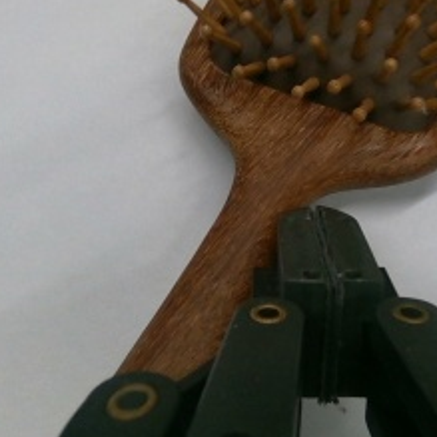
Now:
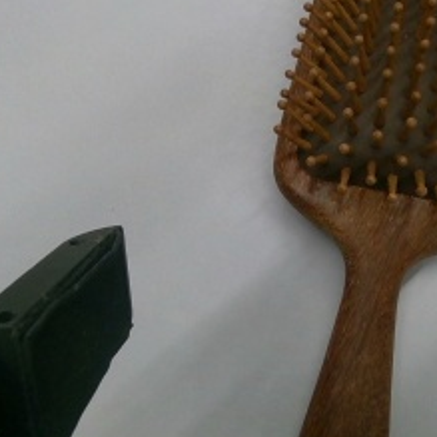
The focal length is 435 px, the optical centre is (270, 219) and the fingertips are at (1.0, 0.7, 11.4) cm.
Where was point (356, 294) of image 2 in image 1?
[234, 210]
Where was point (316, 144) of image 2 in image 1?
[231, 29]
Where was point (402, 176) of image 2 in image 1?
[324, 80]
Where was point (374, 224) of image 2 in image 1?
[278, 133]
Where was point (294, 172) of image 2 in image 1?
[200, 61]
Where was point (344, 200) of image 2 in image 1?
[250, 101]
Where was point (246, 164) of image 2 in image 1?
[162, 62]
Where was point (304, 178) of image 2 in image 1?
[209, 69]
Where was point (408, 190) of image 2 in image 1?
[330, 100]
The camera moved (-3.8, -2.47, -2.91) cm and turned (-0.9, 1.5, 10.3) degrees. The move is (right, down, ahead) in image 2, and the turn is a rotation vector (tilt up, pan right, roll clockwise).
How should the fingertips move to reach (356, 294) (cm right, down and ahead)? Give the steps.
Match in image 1: (234, 210)
Lens distortion: small
Corrected for the turn = (234, 210) rotated by (0.9, -1.5, -10.3) degrees = (221, 211)
Shift in x = 221 - 356 = -135 px
Pixels from centre = 221 - 270 = -49 px
Depth = (focal length * move right - pixels from centre * move ahead) / shift = (435 * (-3.8) - (-49) * (-2.91)) / (-135) = (-1653 - 142.59) / (-135) = -1795.59 / (-135) = 13.3 cm
Right of the camera = (x - centre x) * depth / focal length = (356 - 270) * 13.3 / 435 = 2.6 cm
Down from the camera = (y - centre y) * depth / focal length = (294 - 219) * 13.3 / 435 = 2.3 cm
From the fingertips = (right, down, depth) - fingertips = (2.6, 2.3, 13.3) - (1.0, 0.7, 11.4) = (1.6, 1.6, 1.9) cm
If I closed now, would that point be between the fingertips? no
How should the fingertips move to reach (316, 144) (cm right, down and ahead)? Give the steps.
Match in image 1: (231, 29)
Lens distortion: small
Corrected for the turn = (231, 29) rotated by (0.9, -1.5, -10.3) degrees = (185, 31)
Shift in x = 185 - 316 = -131 px
Pixels from centre = 185 - 270 = -85 px
Depth = (focal length * move right - pixels from centre * move ahead) / shift = (435 * (-3.8) - (-85) * (-2.91)) / (-131) = (-1653 - 247.35) / (-131) = -1900.35 / (-131) = 14.5 cm
Right of the camera = (x - centre x) * depth / focal length = (316 - 270) * 14.5 / 435 = 1.5 cm
Down from the camera = (y - centre y) * depth / focal length = (144 - 219) * 14.5 / 435 = -2.5 cm
From the fingertips = (right, down, depth) - fingertips = (1.5, -2.5, 14.5) - (1.0, 0.7, 11.4) = (0.5, -3.2, 3.1) cm
If I closed now, would that point be between the fingertips? no
